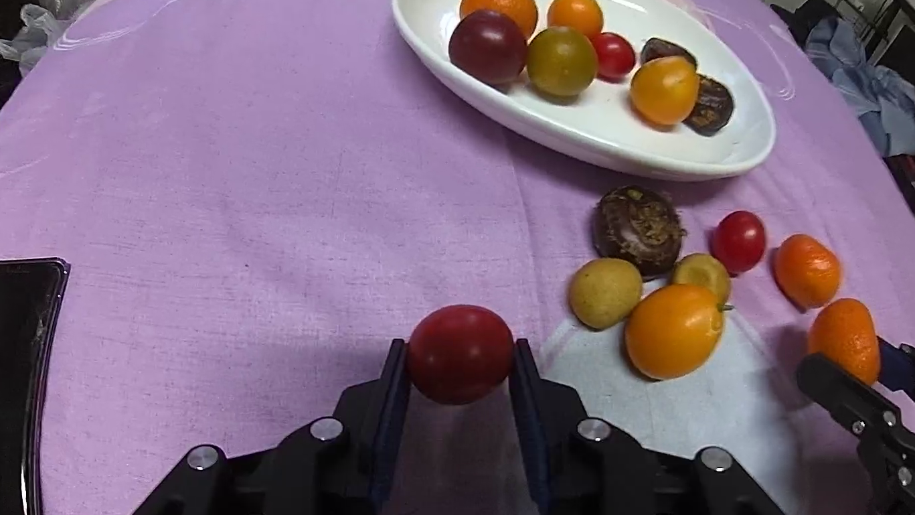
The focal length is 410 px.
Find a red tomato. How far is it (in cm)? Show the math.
Location: (462, 347)
Edges: (407, 354), (512, 354)
Size in the image = 512 - 407 = 105 px
True size ≈ 2.8 cm
Distance = focal length × true size / size in the image = 410 × 2.8 / 105 = 10.9 cm
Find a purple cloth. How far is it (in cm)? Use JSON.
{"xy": [257, 186], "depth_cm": 15.9}
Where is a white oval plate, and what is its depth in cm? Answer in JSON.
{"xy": [606, 120], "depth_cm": 20.3}
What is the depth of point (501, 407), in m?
0.130
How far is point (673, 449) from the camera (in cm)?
12.7
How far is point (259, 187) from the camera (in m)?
0.159
